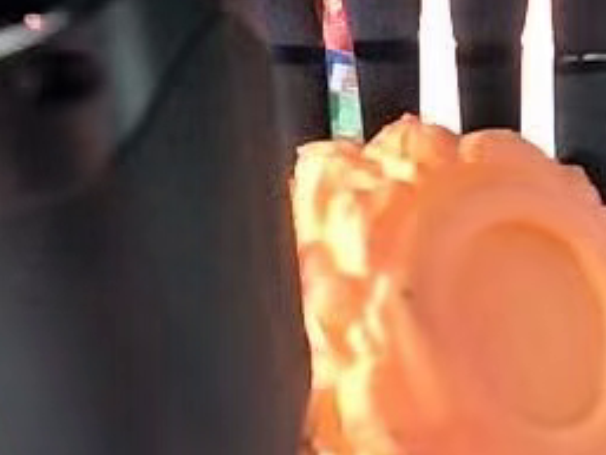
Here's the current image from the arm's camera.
Tell me the distance from the camera to point (597, 432). Use mm.
101 mm
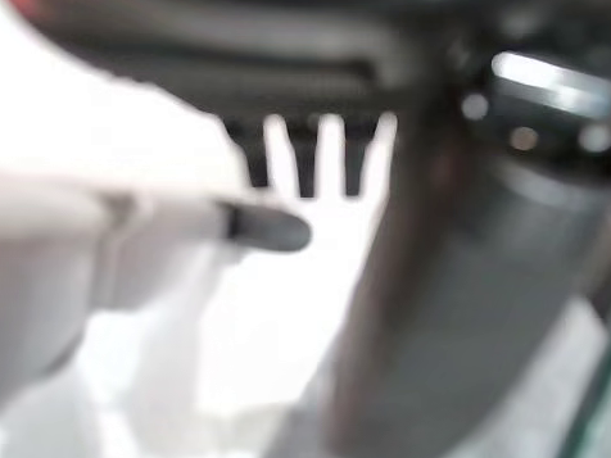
Tell me the distance from the camera to point (376, 60). Use mm.
60 mm
